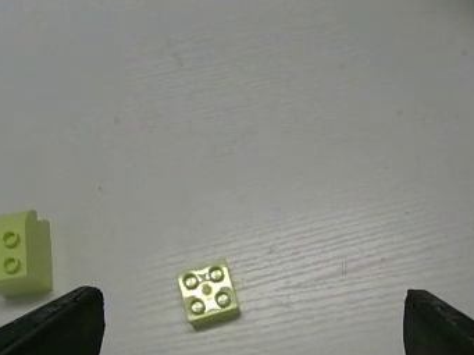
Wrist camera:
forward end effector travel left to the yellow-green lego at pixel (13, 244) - 11.7 centimetres
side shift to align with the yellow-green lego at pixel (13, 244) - left: 14.6 centimetres
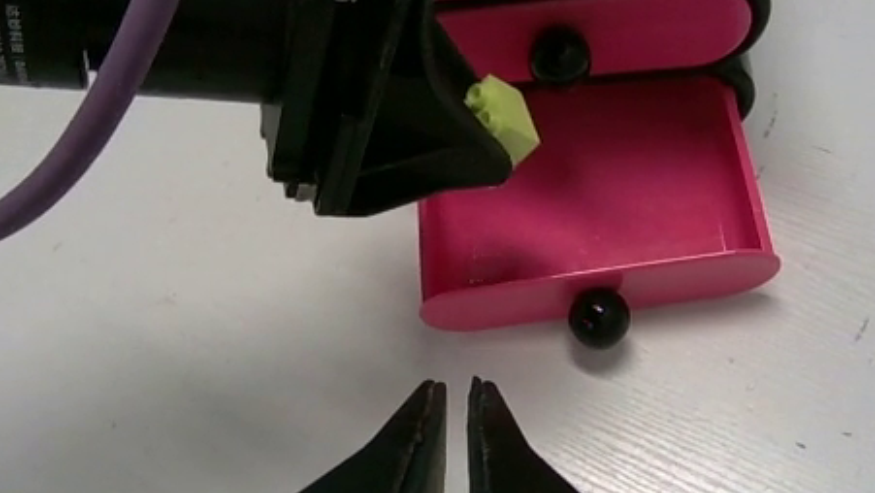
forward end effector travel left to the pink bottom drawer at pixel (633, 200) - 23.3 centimetres
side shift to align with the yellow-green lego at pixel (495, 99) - right: 0.8 centimetres
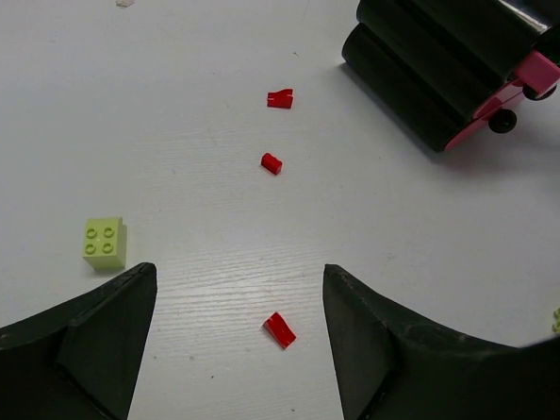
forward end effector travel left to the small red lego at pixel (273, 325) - 7.6 centimetres
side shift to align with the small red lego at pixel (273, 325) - right: 2.7 centimetres
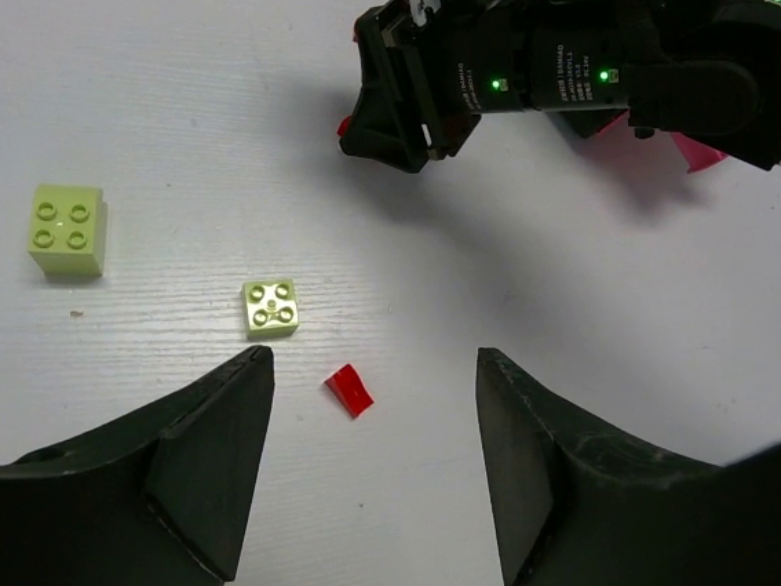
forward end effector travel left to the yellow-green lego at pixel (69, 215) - 14.0 centimetres
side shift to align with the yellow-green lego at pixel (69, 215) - left: 17.5 centimetres
